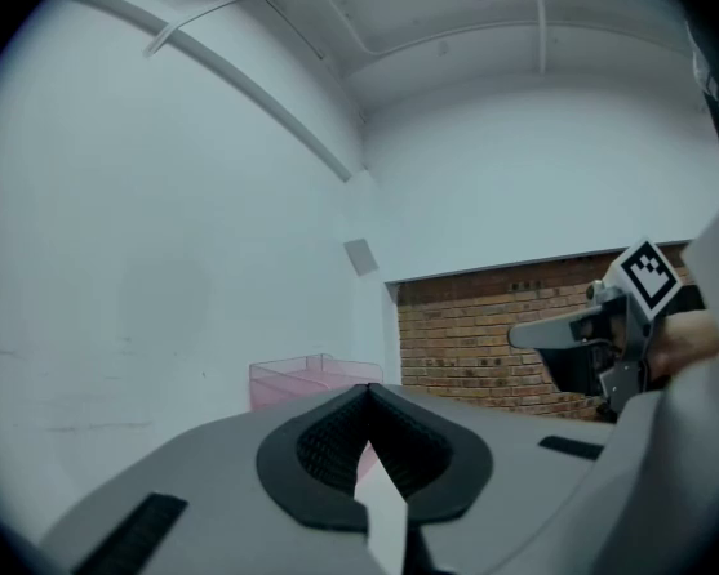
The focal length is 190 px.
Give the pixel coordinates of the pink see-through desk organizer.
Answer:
(311, 379)

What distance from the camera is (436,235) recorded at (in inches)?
40.40

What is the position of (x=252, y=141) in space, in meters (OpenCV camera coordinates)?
(-0.432, -0.592, 0.629)

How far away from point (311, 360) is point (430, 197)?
1.091 metres

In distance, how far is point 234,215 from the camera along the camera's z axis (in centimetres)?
56.6

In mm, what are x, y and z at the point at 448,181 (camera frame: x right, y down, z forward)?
(534, -654, 1040)

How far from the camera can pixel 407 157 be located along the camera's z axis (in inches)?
47.66

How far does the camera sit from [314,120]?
88.9 centimetres

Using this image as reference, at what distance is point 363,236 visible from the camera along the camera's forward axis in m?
1.046

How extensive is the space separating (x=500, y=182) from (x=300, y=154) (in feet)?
3.609

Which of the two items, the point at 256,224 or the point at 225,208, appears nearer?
the point at 225,208

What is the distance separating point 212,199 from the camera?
50.0 cm

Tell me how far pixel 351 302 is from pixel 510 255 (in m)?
0.883

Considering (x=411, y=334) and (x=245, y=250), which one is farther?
(x=411, y=334)

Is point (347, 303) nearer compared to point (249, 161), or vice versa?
point (249, 161)

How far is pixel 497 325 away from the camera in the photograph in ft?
2.993

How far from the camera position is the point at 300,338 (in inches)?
29.11

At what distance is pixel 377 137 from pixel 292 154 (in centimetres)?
93.6
